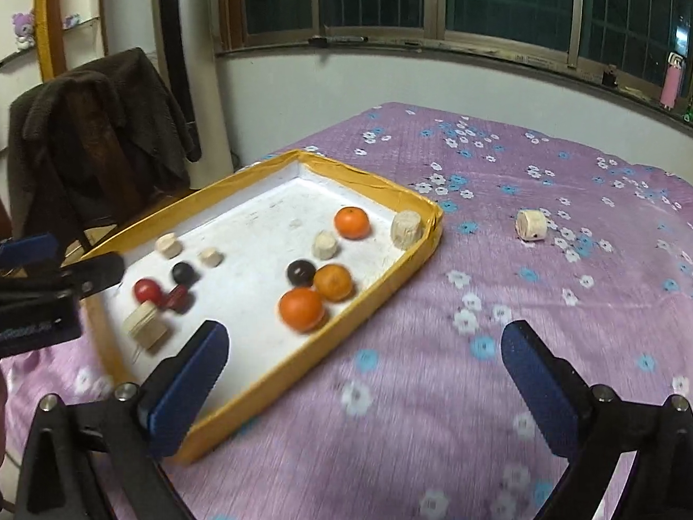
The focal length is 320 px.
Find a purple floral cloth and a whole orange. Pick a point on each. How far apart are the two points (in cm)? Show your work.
Purple floral cloth: at (407, 453), depth ≈ 16.2 cm
Whole orange: at (351, 220), depth ≈ 31.5 cm
Difference in the image plane ≈ 15.0 cm
Depth difference = 31.5 − 16.2 = 15.3 cm
Straight-line distance = √(difference in the image plane² + depth difference²) = √(15.0² + 15.3²) = 21.4 cm
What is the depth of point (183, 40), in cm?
128.5
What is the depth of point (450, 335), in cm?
23.4
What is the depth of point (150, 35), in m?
1.276
